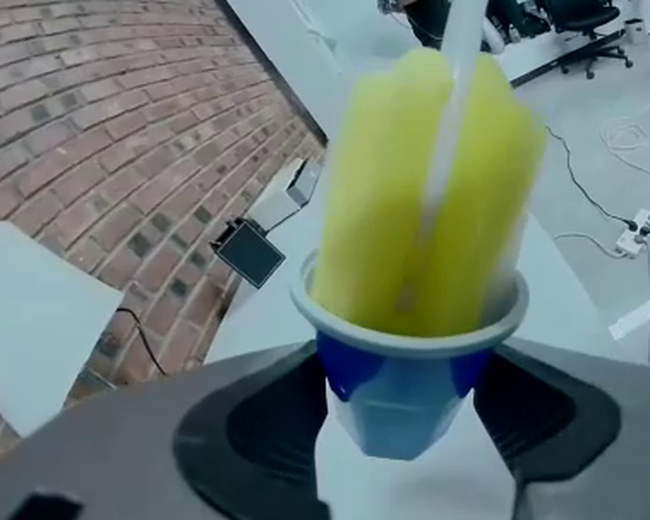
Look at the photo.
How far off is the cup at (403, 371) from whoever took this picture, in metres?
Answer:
The depth is 0.057 metres.
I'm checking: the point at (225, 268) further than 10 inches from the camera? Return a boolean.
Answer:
True
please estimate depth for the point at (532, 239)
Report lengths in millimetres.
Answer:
The depth is 196 millimetres.
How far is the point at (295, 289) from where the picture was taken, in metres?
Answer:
Around 0.068 metres.
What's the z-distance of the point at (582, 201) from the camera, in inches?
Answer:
I'd say 30.7 inches.
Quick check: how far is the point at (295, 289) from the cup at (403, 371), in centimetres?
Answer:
Approximately 3.3 centimetres.
